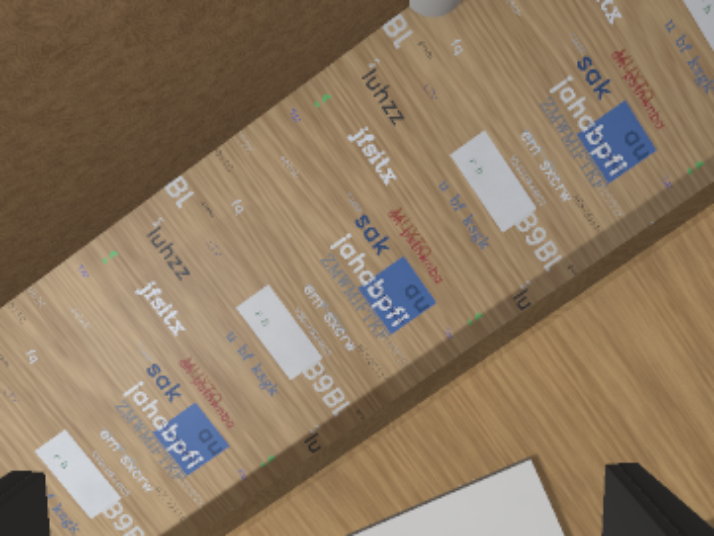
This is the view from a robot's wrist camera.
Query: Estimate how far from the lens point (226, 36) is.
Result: 53.7 centimetres
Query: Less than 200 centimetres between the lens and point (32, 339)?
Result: yes
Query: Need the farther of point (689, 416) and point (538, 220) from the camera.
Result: point (538, 220)
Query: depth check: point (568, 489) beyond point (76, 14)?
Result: no
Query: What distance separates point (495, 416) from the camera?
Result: 21.1 centimetres
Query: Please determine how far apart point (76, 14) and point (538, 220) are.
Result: 63.1 centimetres
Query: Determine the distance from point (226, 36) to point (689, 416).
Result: 48.3 centimetres
